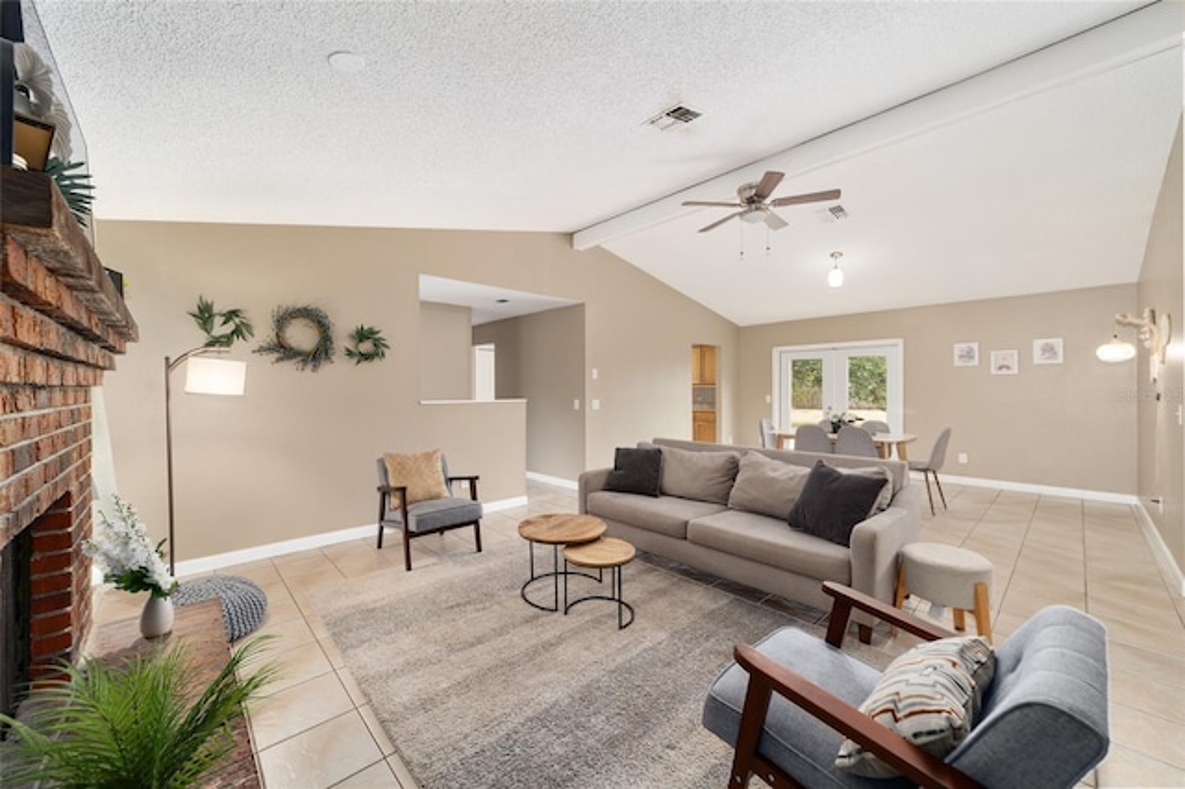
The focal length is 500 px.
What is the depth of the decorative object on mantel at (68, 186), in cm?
124.5
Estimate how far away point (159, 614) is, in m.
2.10
